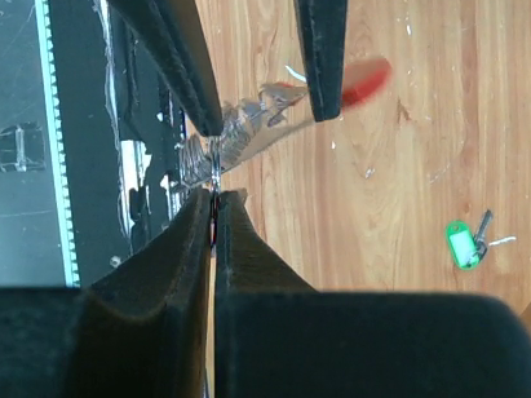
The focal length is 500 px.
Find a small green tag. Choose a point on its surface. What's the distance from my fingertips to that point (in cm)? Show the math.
Where the fingertips would meet: at (215, 203), depth ≈ 14.9 cm
Small green tag: at (458, 234), depth ≈ 47.5 cm
Forward = object depth - fingertip depth = 47.5 - 14.9 = 32.6 cm
Right of the fingertips ≈ 21.6 cm
Down from the fingertips ≈ 7.3 cm
Distance = √(forward² + right² + down²) = √(32.6² + 21.6² + 7.3²) = 39.8 cm
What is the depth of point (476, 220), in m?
0.477
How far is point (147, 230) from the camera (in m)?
0.489
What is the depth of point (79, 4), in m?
0.464
